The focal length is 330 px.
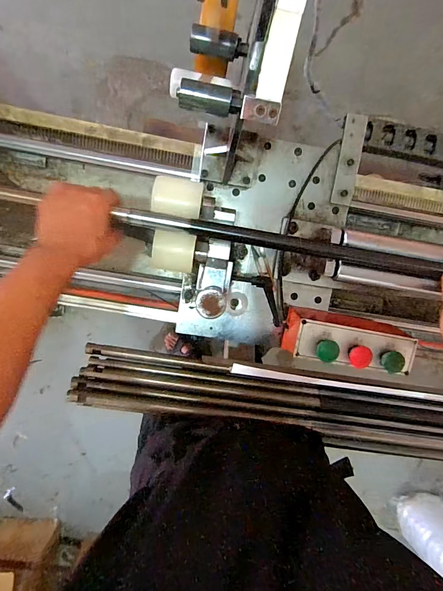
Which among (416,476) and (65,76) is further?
(416,476)

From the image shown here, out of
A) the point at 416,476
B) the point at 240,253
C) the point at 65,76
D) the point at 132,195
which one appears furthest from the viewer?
the point at 416,476

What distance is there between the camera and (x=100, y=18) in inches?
53.30

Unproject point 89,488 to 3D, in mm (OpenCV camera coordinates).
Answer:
(-626, 914, 1576)

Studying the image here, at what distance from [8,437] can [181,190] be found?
58.96 inches

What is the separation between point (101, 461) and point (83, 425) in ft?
0.656

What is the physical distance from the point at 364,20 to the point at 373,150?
1490mm

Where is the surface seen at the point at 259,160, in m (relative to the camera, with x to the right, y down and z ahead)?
(0.072, -0.261, 0.639)

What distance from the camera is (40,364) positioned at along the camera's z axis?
1.487 meters

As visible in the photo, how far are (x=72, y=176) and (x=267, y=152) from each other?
41.8 cm

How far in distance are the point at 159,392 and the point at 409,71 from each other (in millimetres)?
1889

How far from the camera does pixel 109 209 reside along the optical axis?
0.458 meters

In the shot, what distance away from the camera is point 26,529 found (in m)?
1.489

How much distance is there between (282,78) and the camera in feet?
1.238

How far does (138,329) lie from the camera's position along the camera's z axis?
149.7 cm

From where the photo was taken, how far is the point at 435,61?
150.0cm

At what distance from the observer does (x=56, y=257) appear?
0.395 meters

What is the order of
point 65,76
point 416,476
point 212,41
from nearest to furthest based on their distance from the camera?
point 212,41 → point 65,76 → point 416,476

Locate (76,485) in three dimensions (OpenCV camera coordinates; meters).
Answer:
(-0.681, 0.892, 1.559)

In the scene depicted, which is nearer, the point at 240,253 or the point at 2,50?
the point at 240,253

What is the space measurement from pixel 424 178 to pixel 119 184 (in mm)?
899

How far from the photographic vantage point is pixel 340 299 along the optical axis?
0.777m

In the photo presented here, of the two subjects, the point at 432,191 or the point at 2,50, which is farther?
the point at 2,50
